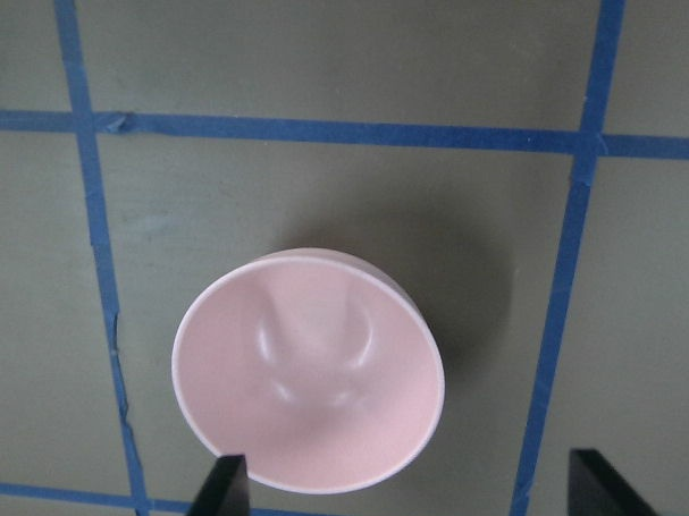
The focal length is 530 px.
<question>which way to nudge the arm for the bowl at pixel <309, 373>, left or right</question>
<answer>left</answer>
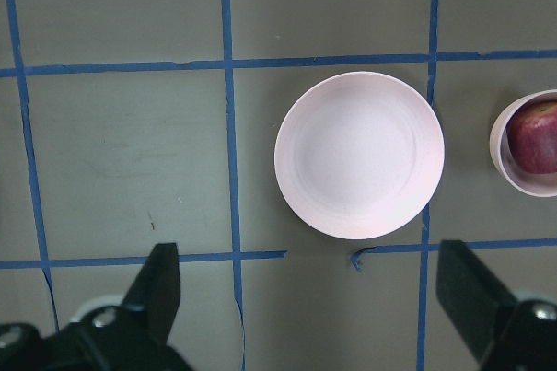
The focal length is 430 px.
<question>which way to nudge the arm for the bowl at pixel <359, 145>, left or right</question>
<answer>right</answer>
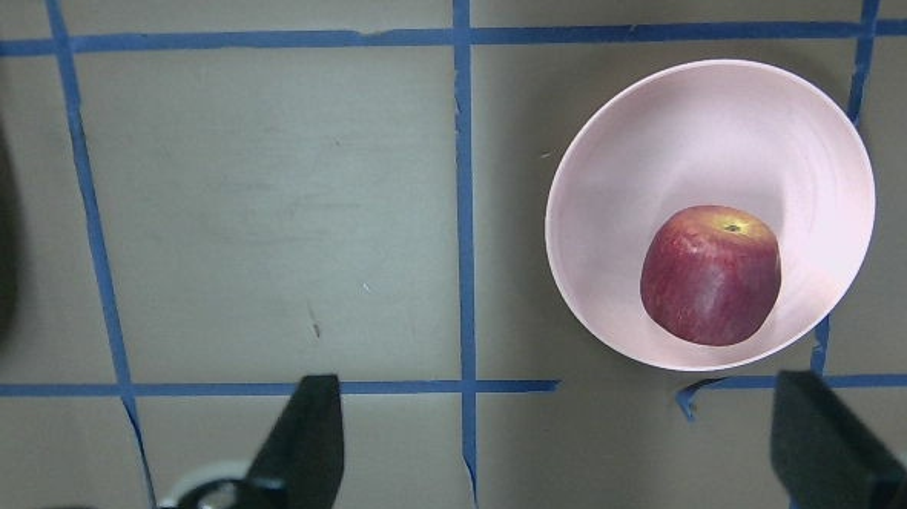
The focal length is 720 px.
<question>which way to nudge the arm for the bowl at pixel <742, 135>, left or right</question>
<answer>right</answer>
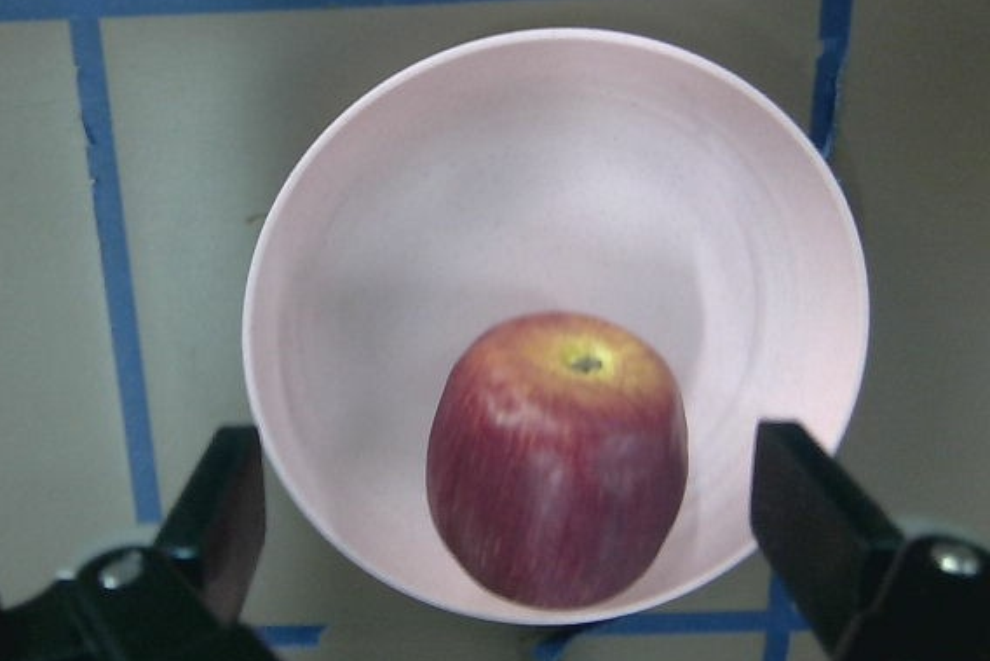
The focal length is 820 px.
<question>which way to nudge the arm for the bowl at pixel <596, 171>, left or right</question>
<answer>right</answer>
